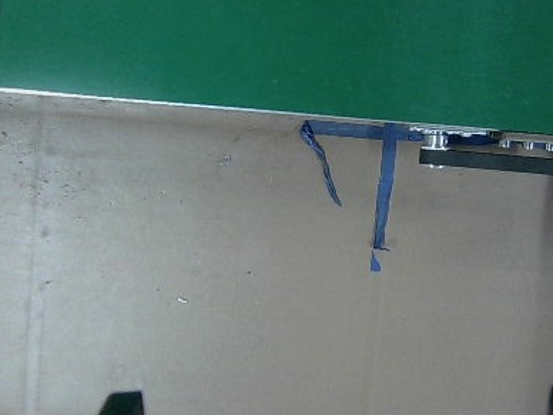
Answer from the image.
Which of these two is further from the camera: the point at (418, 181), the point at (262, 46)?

The point at (418, 181) is further.

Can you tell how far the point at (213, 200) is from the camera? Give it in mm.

482 millimetres.

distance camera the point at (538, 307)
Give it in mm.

Close to 487 millimetres.

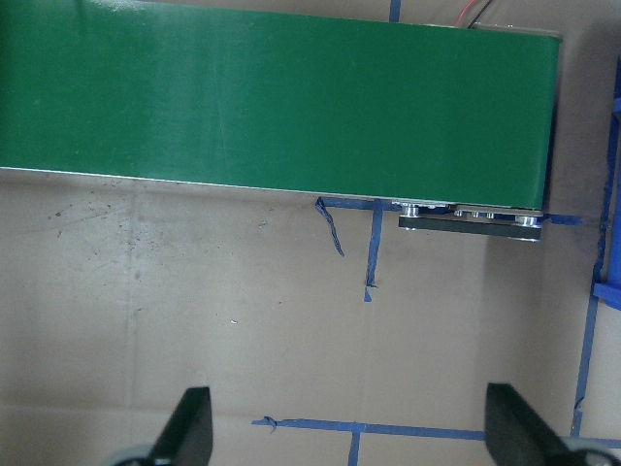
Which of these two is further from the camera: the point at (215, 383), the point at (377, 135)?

The point at (215, 383) is further.

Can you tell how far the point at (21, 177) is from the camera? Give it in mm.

461 millimetres.

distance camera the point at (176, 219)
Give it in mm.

Close to 466 millimetres.

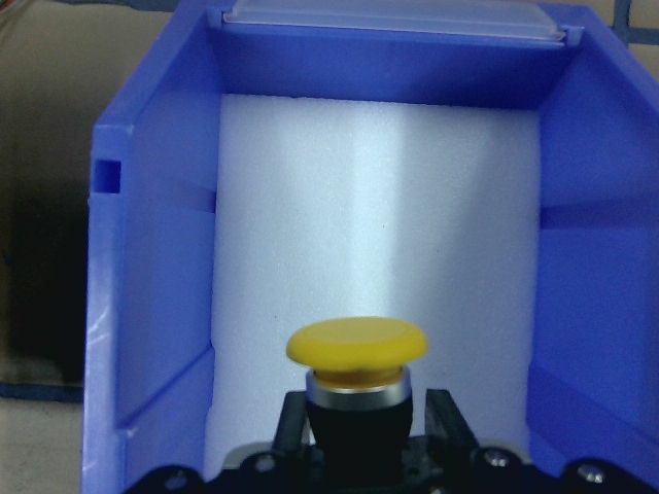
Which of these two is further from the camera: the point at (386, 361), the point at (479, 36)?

The point at (479, 36) is further.

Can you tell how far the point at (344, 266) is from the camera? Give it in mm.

258 millimetres.

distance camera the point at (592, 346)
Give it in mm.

Close to 207 millimetres.

